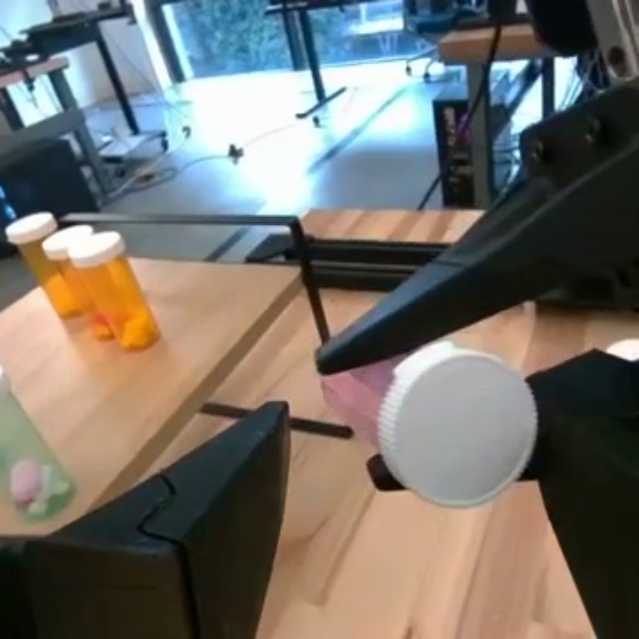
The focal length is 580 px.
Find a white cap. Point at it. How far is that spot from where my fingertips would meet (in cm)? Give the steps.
Where the fingertips would meet: at (408, 425), depth ~ 11.0 cm
White cap: at (457, 426), depth ~ 9.2 cm
Forward = object depth - fingertip depth = 9.2 - 11.0 = -1.8 cm
Right of the fingertips ~ 0.6 cm
Down from the fingertips ~ -0.3 cm
Straight-line distance = sqrt(forward**2 + right**2 + down**2) = sqrt((-1.8)**2 + 0.6**2 + (-0.3)**2) = 1.9 cm
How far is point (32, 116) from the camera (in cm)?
341.7
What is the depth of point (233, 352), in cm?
30.1
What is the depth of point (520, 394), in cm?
9.5
